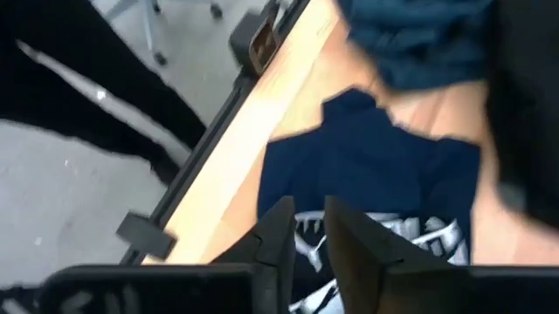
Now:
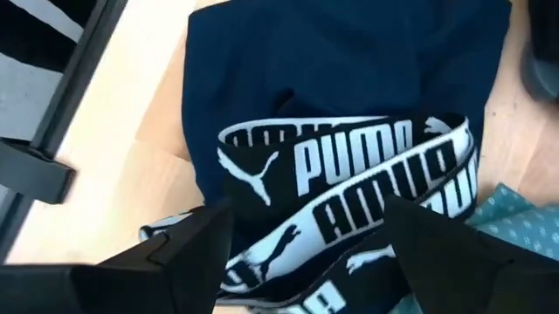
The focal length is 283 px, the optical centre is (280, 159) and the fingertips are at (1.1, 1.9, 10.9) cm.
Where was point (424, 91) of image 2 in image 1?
[424, 199]
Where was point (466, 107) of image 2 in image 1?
[455, 211]
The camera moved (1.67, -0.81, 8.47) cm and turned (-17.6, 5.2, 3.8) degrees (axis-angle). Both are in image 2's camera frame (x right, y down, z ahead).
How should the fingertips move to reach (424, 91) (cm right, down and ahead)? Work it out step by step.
In image 1: (424, 199)
Lens distortion: small
Corrected for the turn = (424, 199) rotated by (17.6, -5.2, -3.8) degrees = (393, 103)
Disparity in x = 393 − 424 = -31 px
Pixels from centre = 393 − 280 = 113 px
Depth = (focal length × move right − pixels from centre × move ahead) ÷ disparity = (283 × 1.67 − 113 × 8.47) ÷ (-31) = (472.61 − 957.11) ÷ (-31) = -484.5 ÷ (-31) = 15.6 cm
Right of the camera = (x − centre x) × depth ÷ focal length = (424 − 280) × 15.6 ÷ 283 = 7.9 cm
Down from the camera = (y − centre y) × depth ÷ focal length = (91 − 159) × 15.6 ÷ 283 = -3.7 cm
From the fingertips = (right, down, depth) − fingertips = (7.9, -3.7, 15.6) − (1.1, 1.9, 10.9) = (6.8, -5.6, 4.7) cm
Is that point where the fingertips would close? no
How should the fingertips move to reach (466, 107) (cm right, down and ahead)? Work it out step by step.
In image 1: (455, 211)
Lens distortion: small
Corrected for the turn = (455, 211) rotated by (17.6, -5.2, -3.8) degrees = (421, 113)
Disparity in x = 421 − 466 = -45 px
Pixels from centre = 421 − 280 = 141 px
Depth = (focal length × move right − pixels from centre × move ahead) ÷ disparity = (283 × 1.67 − 141 × 8.47) ÷ (-45) = (472.61 − 1194.27) ÷ (-45) = -721.66 ÷ (-45) = 16.0 cm
Right of the camera ≈ 10.7 cm
Down from the camera ≈ -2.9 cm
From the fingertips = (right, down, depth) − fingertips = (10.7, -2.9, 16.0) − (1.1, 1.9, 10.9) = (9.6, -4.8, 5.1) cm
Is that point where the fingertips would close? no
